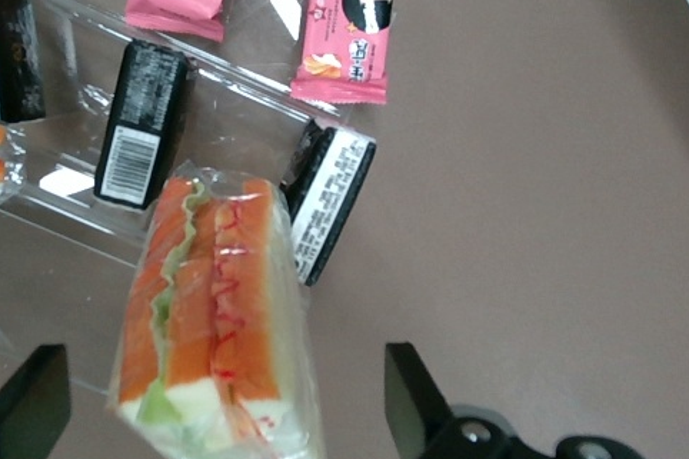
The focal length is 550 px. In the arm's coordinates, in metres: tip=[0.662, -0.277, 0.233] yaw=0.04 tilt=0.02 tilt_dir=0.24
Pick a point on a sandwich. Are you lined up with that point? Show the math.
Sandwich: at (209, 316)
Going straight down, the gripper lands at: (231, 350)
Gap right in the image ≈ -0.007 m
Gap up in the image ≈ 0.005 m
Image right, in the arm's axes = (cos(yaw), sin(yaw)) = (cos(0.04), sin(0.04)) = (0.999, 0.040)
Image up, in the arm's axes = (-sin(yaw), cos(yaw)) = (-0.040, 0.999)
Move = gap right × image right + gap up × image up = -0.007 × (0.999, 0.040) + 0.005 × (-0.040, 0.999) = (-0.007, 0.005) m
New position = tip + move = (0.662, -0.277) + (-0.007, 0.005) = (0.655, -0.272) m
Distance to move = √((-0.007)² + 0.005²) = 0.009 m
Lined up (within 0.02 m)? 0.009 < 0.02, so yes
